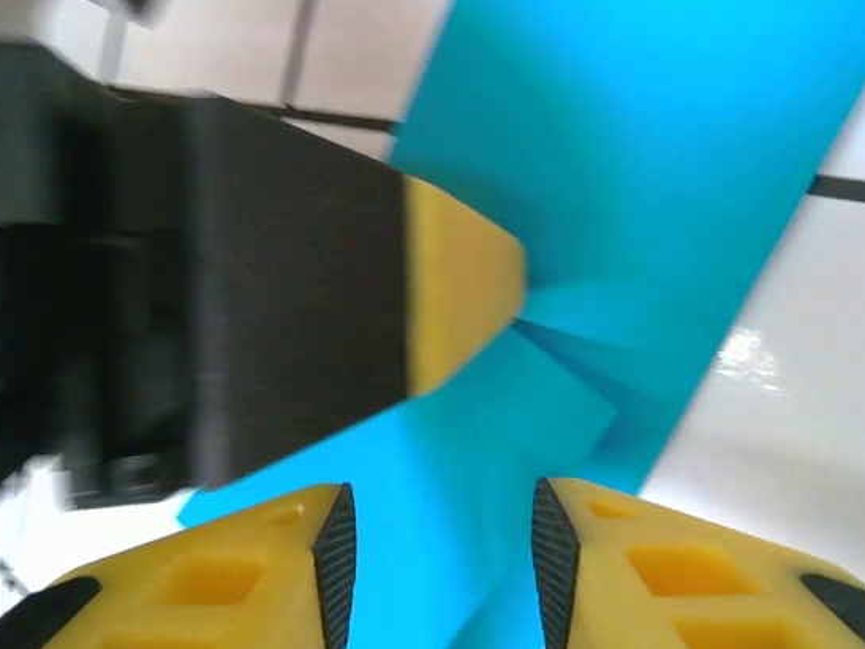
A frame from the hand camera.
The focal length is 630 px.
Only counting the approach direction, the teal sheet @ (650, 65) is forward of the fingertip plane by 7cm.
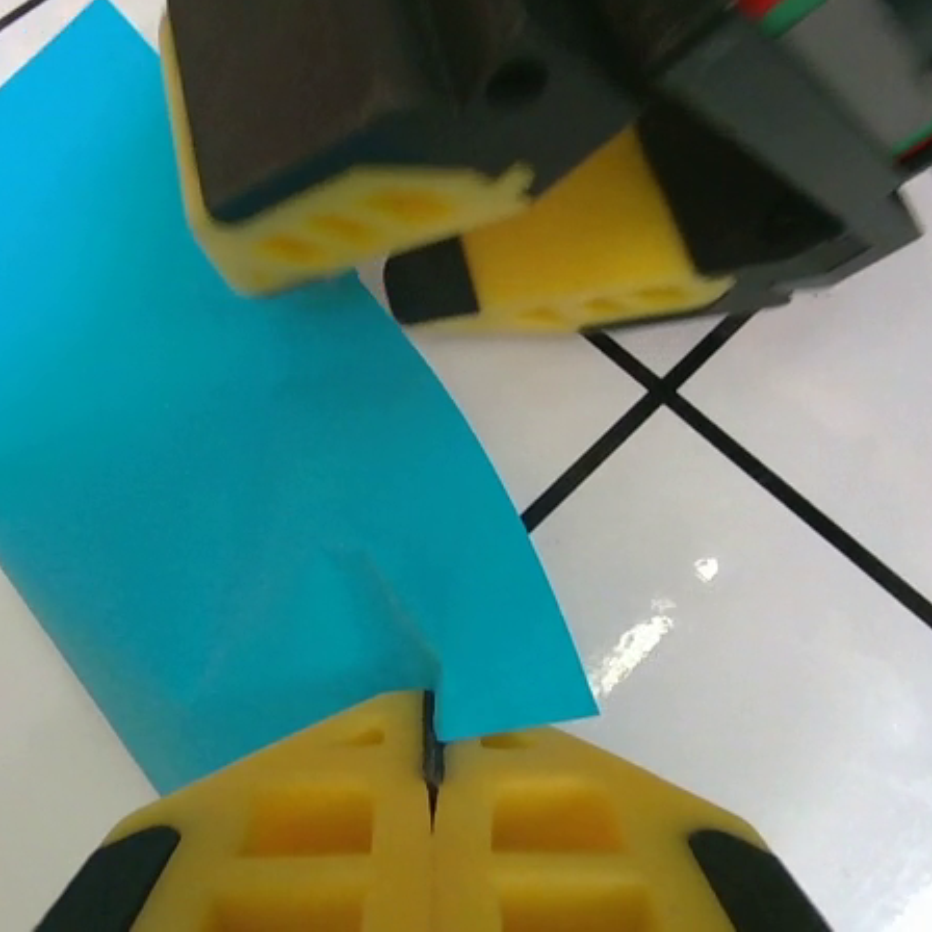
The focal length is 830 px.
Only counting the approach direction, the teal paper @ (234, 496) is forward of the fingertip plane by 6cm.
